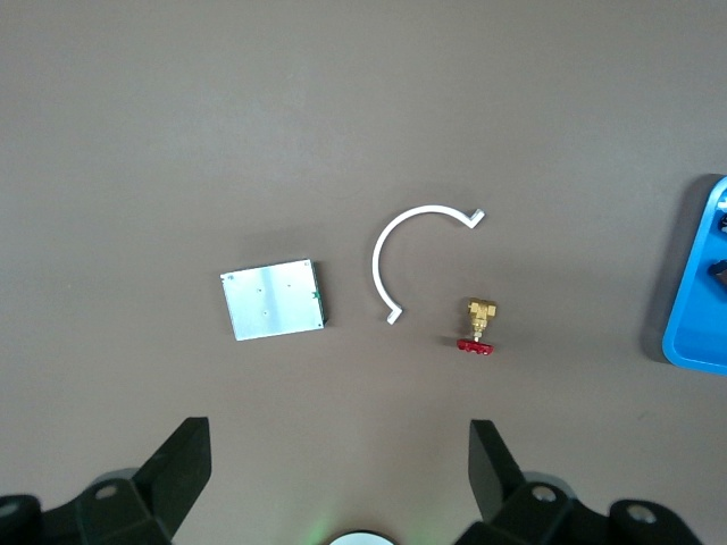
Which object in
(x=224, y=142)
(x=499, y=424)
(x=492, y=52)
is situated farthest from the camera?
(x=499, y=424)

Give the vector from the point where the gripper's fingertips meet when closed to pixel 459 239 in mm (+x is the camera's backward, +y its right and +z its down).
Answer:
(-450, 139, -116)

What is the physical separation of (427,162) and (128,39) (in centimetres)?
44.2

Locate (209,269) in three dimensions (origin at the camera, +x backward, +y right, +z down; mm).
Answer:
(-650, -233, -11)

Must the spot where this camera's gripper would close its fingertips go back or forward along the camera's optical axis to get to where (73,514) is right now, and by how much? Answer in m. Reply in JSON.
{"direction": "back", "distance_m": 0.064}

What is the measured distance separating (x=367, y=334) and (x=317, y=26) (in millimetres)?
427

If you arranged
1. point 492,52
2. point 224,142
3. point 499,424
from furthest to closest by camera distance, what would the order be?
point 499,424, point 224,142, point 492,52

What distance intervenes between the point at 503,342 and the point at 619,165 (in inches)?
11.24

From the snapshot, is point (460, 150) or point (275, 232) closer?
point (460, 150)

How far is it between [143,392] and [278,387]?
8.65 inches

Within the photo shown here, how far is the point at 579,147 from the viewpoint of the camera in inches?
22.86

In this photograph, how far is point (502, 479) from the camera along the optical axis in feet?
0.375

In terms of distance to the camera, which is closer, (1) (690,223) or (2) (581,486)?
(1) (690,223)

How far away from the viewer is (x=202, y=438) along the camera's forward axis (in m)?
0.146

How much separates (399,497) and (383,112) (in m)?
0.583

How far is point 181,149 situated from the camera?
620mm

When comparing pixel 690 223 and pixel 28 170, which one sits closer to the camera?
pixel 690 223

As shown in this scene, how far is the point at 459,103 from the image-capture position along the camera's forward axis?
58.2 cm

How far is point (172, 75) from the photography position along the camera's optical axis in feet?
1.974

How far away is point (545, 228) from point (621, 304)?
0.154 meters

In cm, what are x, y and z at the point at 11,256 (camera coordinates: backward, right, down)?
(-66.6, -54.2, -3.3)

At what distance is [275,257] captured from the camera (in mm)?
639

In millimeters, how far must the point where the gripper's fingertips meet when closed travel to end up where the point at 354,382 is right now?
511

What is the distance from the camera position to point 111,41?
0.599 metres

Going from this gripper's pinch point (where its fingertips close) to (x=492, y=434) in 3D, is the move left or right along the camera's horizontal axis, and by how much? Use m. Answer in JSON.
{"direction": "right", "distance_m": 0.049}

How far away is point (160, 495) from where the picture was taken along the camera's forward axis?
11.7 centimetres

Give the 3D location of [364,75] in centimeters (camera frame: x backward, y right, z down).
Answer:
(-58.5, -0.4, -26.9)
